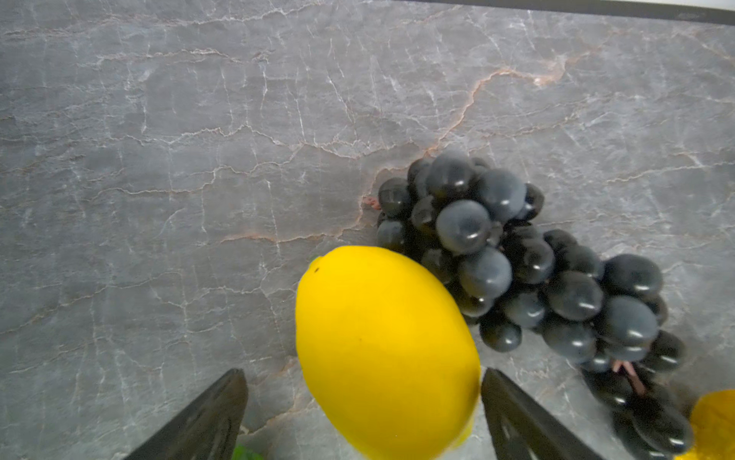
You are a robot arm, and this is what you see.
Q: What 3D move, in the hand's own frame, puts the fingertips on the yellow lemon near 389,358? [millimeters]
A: Roughly 9 millimetres right, 14 millimetres up and 2 millimetres back.
